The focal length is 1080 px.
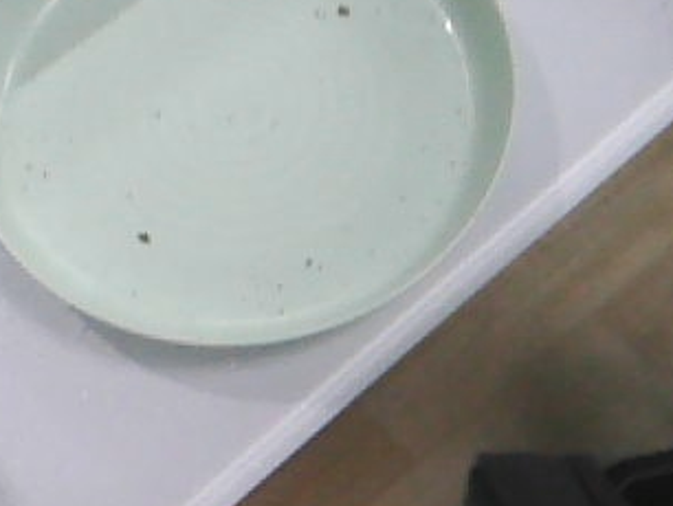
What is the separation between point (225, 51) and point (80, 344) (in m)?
0.114

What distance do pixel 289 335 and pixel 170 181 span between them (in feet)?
0.229

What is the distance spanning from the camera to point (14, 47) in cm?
37.2

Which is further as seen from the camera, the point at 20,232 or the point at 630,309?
the point at 630,309

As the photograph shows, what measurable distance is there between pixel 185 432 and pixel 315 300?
5.9 centimetres

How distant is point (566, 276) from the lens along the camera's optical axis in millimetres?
1167

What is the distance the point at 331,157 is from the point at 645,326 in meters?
0.851

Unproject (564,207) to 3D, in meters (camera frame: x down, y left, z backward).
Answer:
(-0.015, -0.074, -0.366)

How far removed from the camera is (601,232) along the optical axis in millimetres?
1184

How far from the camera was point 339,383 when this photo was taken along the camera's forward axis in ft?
1.128

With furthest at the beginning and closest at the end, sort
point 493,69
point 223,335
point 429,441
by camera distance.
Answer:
point 429,441 → point 493,69 → point 223,335

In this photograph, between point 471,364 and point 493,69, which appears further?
point 471,364

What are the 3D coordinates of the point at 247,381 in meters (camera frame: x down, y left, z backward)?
(0.041, 0.028, -0.344)

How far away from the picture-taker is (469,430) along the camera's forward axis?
1110mm

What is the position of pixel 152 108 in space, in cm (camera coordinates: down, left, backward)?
(-5.0, 6.3, -37.0)

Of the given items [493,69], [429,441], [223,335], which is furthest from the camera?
[429,441]

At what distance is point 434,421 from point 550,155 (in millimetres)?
773

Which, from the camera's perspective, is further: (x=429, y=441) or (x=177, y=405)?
(x=429, y=441)

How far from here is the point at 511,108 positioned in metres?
0.353

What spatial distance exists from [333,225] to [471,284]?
4.9cm

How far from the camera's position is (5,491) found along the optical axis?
330mm

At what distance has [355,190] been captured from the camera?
0.359 meters

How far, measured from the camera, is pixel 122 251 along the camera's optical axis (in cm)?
35.1
